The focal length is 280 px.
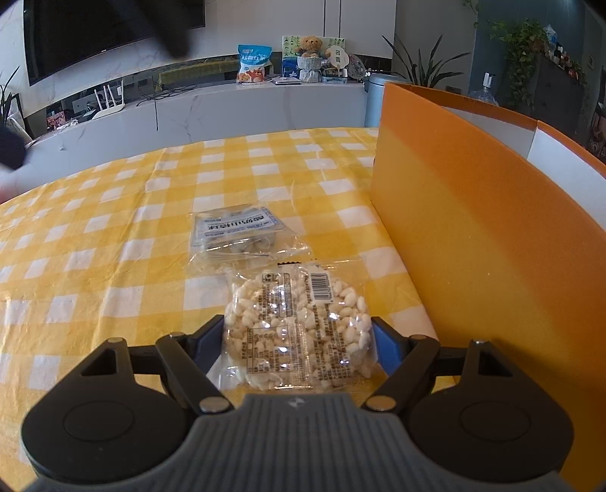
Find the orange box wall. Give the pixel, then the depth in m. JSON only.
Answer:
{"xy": [474, 234], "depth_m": 0.114}

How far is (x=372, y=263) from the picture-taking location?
19.5cm

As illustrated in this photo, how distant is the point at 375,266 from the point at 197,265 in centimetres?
12.4

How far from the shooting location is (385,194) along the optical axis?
0.219m

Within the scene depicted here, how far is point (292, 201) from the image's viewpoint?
25.3 cm

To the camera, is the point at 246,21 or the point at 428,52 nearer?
the point at 246,21

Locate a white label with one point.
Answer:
(233,229)

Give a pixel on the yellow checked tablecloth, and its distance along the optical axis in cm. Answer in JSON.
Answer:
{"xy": [113, 234], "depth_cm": 22.1}

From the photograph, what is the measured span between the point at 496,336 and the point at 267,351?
0.101m

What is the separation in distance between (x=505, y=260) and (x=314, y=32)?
5.829 feet

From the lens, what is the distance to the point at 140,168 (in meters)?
0.321

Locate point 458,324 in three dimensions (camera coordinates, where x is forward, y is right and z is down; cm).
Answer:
(12.9, 8.5, 3.7)

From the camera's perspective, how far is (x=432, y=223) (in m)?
0.150

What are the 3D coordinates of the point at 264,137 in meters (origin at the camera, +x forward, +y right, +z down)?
(0.383, -0.047, -0.169)

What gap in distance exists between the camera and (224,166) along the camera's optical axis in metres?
0.310

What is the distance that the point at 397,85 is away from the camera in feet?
0.597

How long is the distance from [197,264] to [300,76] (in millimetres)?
1575

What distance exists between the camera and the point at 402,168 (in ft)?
0.597

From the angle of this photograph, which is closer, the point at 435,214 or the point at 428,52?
the point at 435,214

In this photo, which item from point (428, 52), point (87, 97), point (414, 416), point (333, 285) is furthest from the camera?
point (428, 52)
